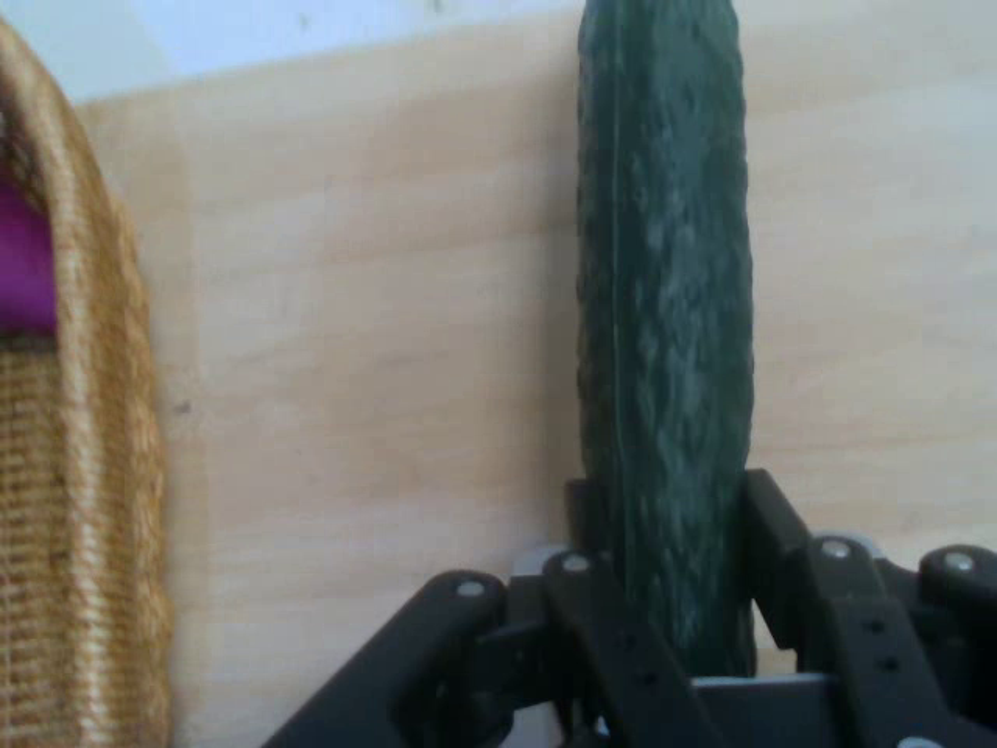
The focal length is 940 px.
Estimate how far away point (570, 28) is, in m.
0.281
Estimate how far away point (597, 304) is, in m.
0.178
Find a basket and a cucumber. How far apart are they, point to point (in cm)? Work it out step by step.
Basket: at (84, 616), depth ≈ 18.9 cm
Cucumber: at (665, 365), depth ≈ 16.9 cm
Difference in the image plane ≈ 12.3 cm
Depth difference = 18.9 − 16.9 = 2.0 cm
Distance = √(difference in the image plane² + depth difference²) = √(12.3² + 2.0²) = 12.5 cm
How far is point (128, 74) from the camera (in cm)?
30.2
